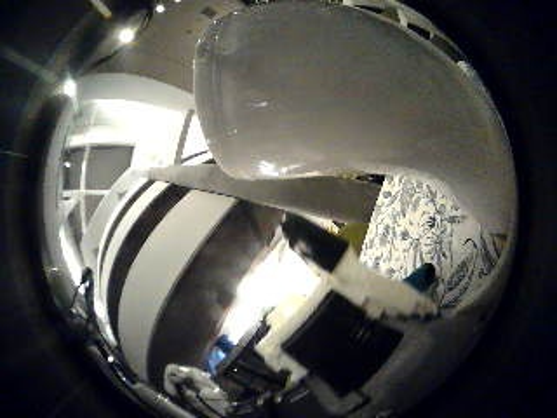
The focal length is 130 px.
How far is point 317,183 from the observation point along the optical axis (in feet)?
5.34

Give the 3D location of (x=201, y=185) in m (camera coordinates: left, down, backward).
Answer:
(1.531, -0.422, -2.444)

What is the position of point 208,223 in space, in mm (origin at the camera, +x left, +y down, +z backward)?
(1041, 262, -1863)

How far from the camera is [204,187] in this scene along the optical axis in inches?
94.60

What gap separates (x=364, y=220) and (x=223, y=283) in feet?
8.38

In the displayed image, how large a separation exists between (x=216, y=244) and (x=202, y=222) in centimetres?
41.5

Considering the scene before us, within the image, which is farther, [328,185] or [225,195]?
[225,195]

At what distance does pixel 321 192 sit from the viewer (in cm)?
161.0

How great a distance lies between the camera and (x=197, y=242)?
165.9 cm

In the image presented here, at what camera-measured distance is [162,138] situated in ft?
9.47

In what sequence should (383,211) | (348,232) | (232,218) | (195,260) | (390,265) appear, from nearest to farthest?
(390,265) → (383,211) → (348,232) → (195,260) → (232,218)

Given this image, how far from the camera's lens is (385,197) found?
443 mm

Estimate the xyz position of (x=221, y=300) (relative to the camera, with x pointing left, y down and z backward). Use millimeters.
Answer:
(1138, 1938, -2261)

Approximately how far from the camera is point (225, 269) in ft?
7.12

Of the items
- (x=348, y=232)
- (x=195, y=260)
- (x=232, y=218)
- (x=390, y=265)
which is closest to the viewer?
(x=390, y=265)

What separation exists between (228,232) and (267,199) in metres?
0.84

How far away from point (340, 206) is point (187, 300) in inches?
99.86

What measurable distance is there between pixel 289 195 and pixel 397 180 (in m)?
1.44

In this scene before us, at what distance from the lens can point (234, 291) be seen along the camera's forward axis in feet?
8.52

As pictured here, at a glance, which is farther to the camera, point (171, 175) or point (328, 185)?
point (171, 175)

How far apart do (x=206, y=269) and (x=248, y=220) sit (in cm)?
110.0

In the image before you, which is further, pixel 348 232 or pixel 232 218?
pixel 232 218

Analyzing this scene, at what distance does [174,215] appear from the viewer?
211.5cm
